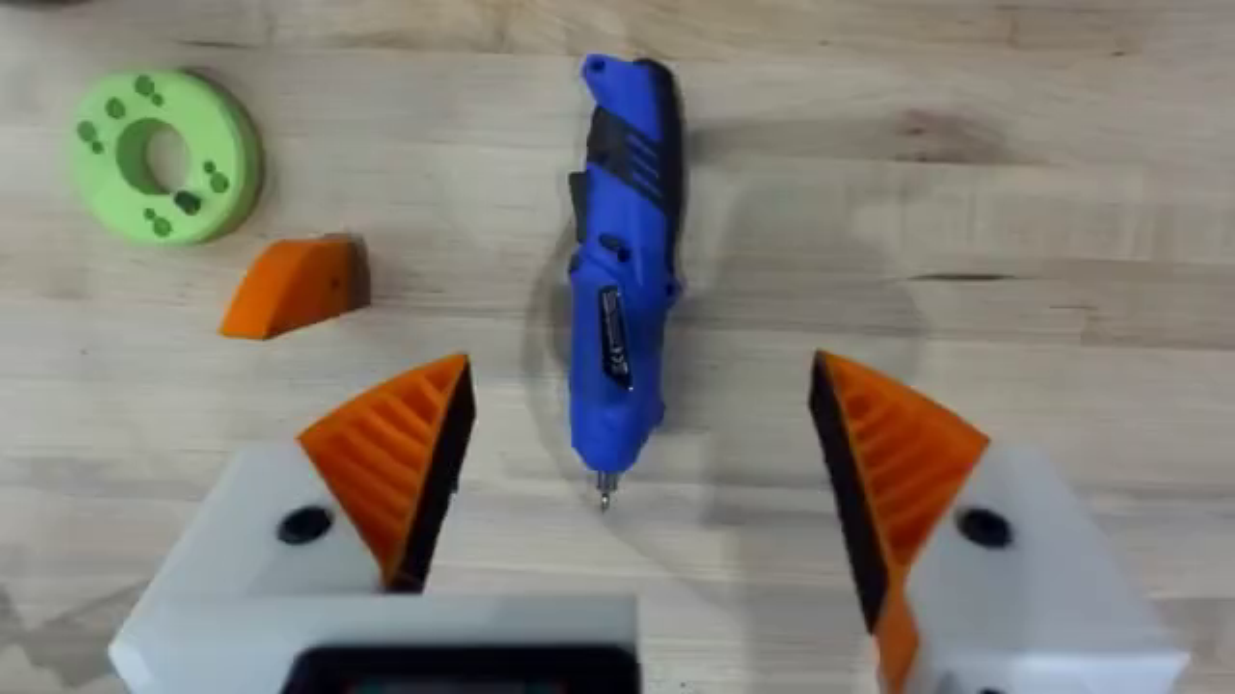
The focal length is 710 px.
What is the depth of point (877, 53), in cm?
35.3
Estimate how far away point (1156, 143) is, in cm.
35.7
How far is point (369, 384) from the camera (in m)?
0.39
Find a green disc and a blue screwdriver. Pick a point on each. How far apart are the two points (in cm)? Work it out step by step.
Green disc: pixel (143, 103), depth ≈ 34.7 cm
Blue screwdriver: pixel (628, 186), depth ≈ 33.1 cm
Offset across the image ≈ 24.3 cm
Depth offset = 34.7 - 33.1 = 1.6 cm
Straight-line distance = sqrt(offset across the image^2 + depth offset^2) = sqrt(24.3^2 + 1.6^2) = 24.4 cm
